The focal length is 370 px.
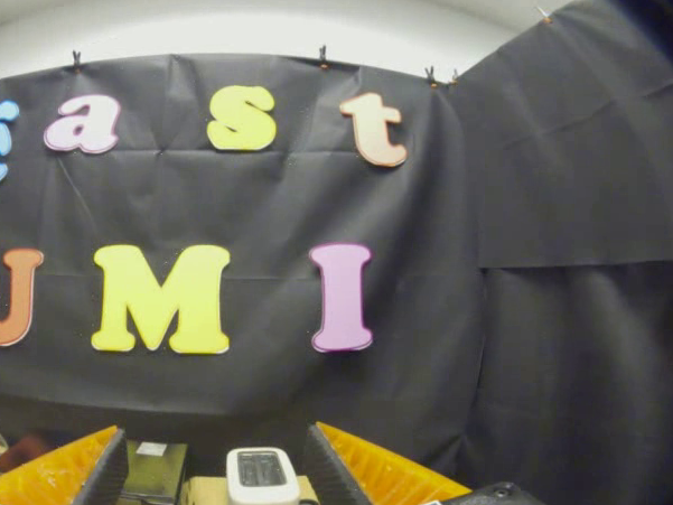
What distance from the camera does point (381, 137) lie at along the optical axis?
101.7cm

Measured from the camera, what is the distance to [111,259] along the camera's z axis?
75.5 cm

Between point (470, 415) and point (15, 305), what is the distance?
1.342 metres

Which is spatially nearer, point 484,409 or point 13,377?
point 13,377

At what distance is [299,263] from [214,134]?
0.453m

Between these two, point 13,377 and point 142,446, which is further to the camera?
point 13,377

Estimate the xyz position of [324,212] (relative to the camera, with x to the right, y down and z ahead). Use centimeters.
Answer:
(-2.8, -11.7, 93.2)

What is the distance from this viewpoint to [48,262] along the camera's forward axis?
0.687 metres

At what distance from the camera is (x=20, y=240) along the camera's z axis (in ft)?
2.177

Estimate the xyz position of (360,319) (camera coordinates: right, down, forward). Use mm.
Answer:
(65, 188, 904)

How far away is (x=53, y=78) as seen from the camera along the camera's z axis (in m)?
0.752

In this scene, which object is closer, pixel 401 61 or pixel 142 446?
pixel 142 446

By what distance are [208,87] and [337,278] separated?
71.2 cm

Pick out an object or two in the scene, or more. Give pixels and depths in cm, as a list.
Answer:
- white toaster (262, 497): 43.3 cm

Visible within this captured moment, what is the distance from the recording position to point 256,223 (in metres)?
0.883

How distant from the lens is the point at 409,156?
1028 millimetres

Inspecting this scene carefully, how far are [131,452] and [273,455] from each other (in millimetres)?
277

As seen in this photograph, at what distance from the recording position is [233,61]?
947 mm
